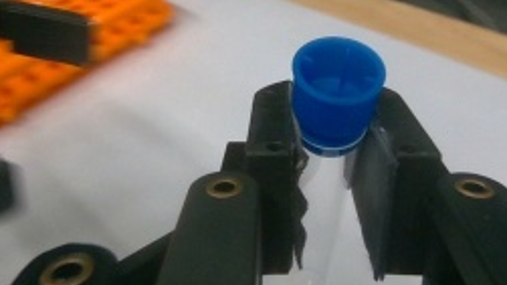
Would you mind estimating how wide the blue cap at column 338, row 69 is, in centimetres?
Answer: about 1.5 centimetres
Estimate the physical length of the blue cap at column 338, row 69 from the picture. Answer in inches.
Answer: about 0.9 inches
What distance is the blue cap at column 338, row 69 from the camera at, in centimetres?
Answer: about 8.0 centimetres
